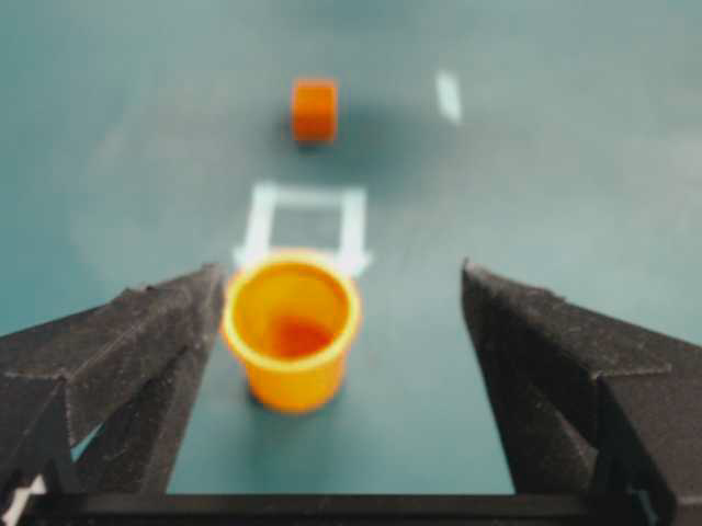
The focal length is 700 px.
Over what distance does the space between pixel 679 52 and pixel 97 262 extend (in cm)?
45.3

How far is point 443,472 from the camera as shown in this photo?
0.310 m

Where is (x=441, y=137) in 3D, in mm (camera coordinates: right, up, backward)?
(68, 80, -462)

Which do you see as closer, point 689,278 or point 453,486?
point 453,486

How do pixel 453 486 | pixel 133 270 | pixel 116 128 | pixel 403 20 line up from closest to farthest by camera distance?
pixel 453 486 < pixel 133 270 < pixel 116 128 < pixel 403 20

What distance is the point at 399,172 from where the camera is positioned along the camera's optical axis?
1.440 feet

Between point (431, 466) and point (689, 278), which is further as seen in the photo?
point (689, 278)

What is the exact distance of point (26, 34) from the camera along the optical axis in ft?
1.718

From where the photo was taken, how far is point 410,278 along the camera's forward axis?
1.258 feet

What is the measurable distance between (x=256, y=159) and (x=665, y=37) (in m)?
0.345

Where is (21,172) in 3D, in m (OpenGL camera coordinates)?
(-0.196, 0.053, -0.431)

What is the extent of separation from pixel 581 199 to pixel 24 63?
1.302 feet

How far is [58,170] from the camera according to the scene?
1.419 ft

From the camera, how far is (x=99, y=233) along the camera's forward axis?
39.8 cm

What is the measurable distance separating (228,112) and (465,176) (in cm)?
16.5

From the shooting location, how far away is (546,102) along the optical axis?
0.490m

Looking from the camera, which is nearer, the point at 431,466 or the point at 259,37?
the point at 431,466

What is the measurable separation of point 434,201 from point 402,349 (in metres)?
0.111

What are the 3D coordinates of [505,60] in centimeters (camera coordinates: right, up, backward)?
(12.5, 14.8, -52.1)

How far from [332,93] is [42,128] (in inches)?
7.60

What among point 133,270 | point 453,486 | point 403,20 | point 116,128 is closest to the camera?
point 453,486

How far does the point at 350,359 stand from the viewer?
1.140ft

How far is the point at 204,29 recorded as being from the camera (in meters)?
0.534
